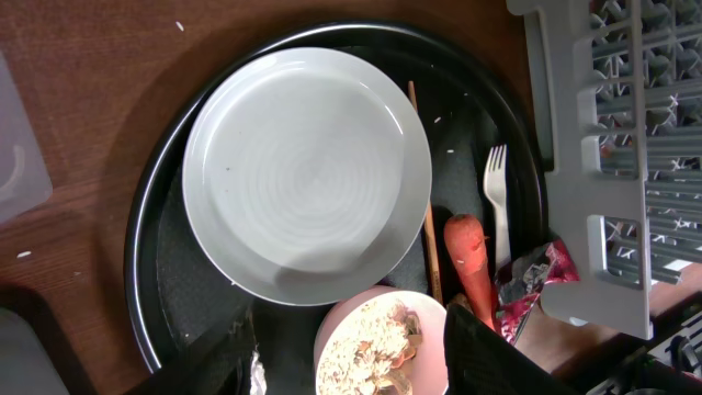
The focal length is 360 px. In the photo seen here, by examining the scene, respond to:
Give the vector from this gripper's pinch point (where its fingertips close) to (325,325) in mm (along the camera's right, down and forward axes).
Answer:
(-20, 65, 181)

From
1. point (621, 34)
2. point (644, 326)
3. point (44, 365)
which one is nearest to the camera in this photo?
point (44, 365)

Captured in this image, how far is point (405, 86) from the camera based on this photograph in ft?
0.966

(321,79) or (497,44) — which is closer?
(321,79)

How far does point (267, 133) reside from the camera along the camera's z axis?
0.844ft

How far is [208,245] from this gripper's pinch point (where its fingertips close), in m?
0.170

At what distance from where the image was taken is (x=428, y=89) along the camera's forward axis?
30.3 centimetres

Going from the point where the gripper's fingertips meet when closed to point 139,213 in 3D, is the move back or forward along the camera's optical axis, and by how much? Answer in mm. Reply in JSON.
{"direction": "forward", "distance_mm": 123}

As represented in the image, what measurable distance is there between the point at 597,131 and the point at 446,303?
197 mm

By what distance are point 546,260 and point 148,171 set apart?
323 mm

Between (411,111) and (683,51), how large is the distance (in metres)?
0.383

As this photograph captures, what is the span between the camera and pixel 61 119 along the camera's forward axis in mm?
217

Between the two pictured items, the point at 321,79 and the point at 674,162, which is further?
the point at 674,162

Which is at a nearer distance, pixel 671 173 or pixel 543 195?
pixel 543 195

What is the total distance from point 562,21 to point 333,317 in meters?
0.303

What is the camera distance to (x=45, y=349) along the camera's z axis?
0.743 ft

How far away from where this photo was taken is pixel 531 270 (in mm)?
318

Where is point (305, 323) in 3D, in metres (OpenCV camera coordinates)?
(-0.037, 0.100, 0.287)

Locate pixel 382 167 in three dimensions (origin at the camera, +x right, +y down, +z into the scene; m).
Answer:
(0.025, -0.026, 0.294)

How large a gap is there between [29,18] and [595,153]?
0.415 m

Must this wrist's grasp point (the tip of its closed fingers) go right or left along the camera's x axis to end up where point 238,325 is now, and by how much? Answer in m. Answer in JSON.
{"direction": "left", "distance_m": 0.026}

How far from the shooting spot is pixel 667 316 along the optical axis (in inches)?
19.20

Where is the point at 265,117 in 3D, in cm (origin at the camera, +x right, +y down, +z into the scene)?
(-6.2, -5.8, 25.5)

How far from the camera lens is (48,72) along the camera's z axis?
0.697 feet

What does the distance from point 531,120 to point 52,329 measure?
422 millimetres

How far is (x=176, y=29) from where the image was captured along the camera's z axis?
235mm

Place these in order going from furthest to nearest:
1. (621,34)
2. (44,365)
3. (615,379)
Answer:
(615,379)
(621,34)
(44,365)
